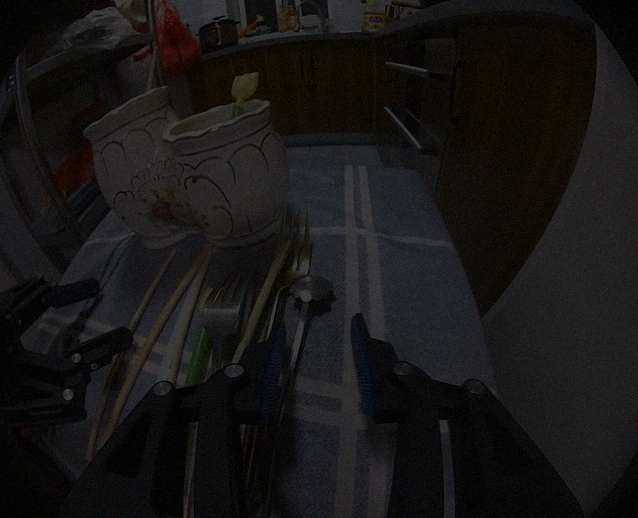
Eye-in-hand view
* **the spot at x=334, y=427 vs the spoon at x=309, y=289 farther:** spoon at x=309, y=289
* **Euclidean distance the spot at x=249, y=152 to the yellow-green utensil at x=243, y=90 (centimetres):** 7
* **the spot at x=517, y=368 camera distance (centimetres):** 14
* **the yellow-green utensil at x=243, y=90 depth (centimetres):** 15
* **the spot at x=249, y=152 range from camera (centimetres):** 14
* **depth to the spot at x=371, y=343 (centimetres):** 10
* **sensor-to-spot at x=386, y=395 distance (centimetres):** 7
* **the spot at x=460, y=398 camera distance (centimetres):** 6
